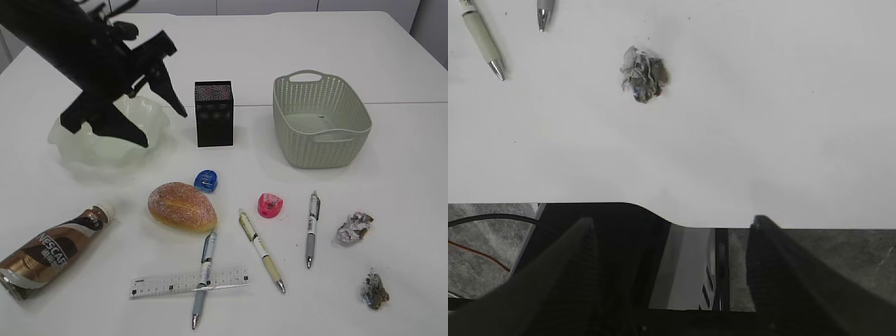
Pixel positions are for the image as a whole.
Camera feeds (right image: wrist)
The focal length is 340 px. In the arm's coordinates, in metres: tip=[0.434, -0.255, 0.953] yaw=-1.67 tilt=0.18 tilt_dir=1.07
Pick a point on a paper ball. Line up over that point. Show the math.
Paper ball: pixel (642, 73)
Where the gripper would land: (700, 115)
Gap right in the image ≈ -0.042 m
Gap up in the image ≈ 0.035 m
Image right, in the arm's axes = (cos(yaw), sin(yaw)) = (cos(-1.67), sin(-1.67)) = (-0.099, -0.995)
Image up, in the arm's axes = (-sin(yaw), cos(yaw)) = (0.995, -0.099)
Move = gap right · image right + gap up · image up = -0.042 · (-0.099, -0.995) + 0.035 · (0.995, -0.099) = (0.039, 0.038) m
Target = tip + move = (0.434, -0.255) + (0.039, 0.038) = (0.473, -0.217) m
Distance to move = √(0.039² + 0.038²) = 0.054 m
Already lined up (within 0.02 m)? 0.054 ≥ 0.02, so no
